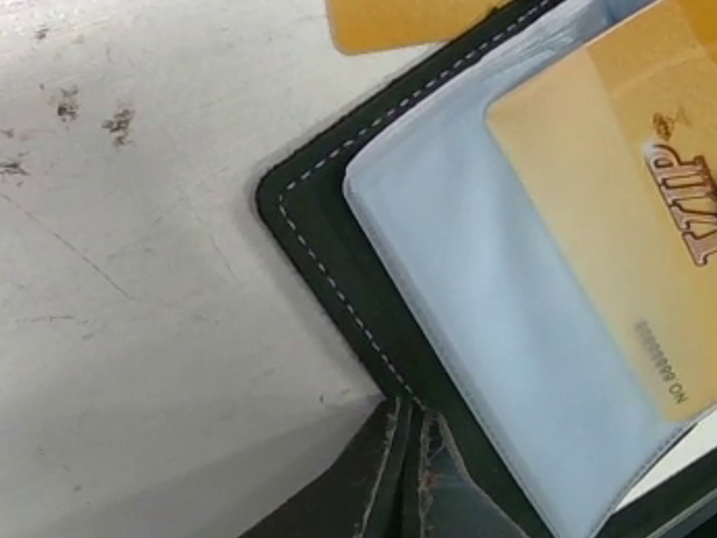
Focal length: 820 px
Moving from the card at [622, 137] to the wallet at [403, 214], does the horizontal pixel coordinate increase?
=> no
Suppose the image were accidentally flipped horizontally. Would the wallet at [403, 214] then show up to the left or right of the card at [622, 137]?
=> right
